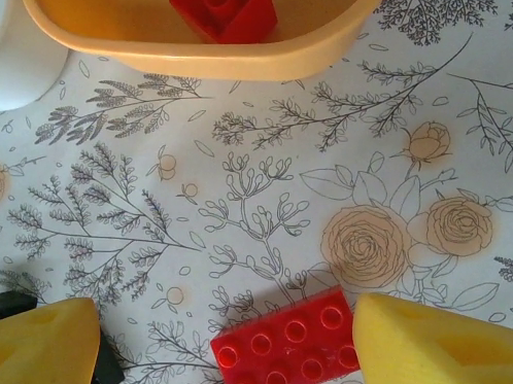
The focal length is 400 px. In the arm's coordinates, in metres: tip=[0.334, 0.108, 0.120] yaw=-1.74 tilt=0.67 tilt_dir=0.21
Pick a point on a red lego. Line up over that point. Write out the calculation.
Red lego: pixel (292, 347)
Going straight down, the gripper lands at: (286, 274)
Gap right in the picture ≈ 0.004 m
Gap up in the picture ≈ -0.028 m
Picture right, in the arm's axes = (cos(yaw), sin(yaw)) = (cos(-1.74), sin(-1.74)) = (-0.168, -0.986)
Picture up, in the arm's axes = (-sin(yaw), cos(yaw)) = (0.986, -0.168)
Move = gap right × picture right + gap up × picture up = 0.004 × (-0.168, -0.986) + (-0.028) × (0.986, -0.168) = (-0.028, 0.001) m
Goal = tip + move = (0.334, 0.108) + (-0.028, 0.001) = (0.306, 0.109) m
Length of the move = √((-0.028)² + 0.001²) = 0.028 m
Lined up before moving (within 0.02 m)? 0.028 ≥ 0.02, so no
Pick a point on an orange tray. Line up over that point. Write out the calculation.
Orange tray: pixel (198, 48)
Going straight down, the gripper lands at: (286, 274)
Gap right in the picture ≈ -0.019 m
Gap up in the picture ≈ 0.087 m
Picture right, in the arm's axes = (cos(yaw), sin(yaw)) = (cos(-1.74), sin(-1.74)) = (-0.168, -0.986)
Picture up, in the arm's axes = (-sin(yaw), cos(yaw)) = (0.986, -0.168)
Move = gap right × picture right + gap up × picture up = -0.019 × (-0.168, -0.986) + 0.087 × (0.986, -0.168) = (0.089, 0.004) m
Goal = tip + move = (0.334, 0.108) + (0.089, 0.004) = (0.423, 0.112) m
Length of the move = √(0.089² + 0.004²) = 0.089 m
Lined up before moving (within 0.02 m)? 0.089 ≥ 0.02, so no
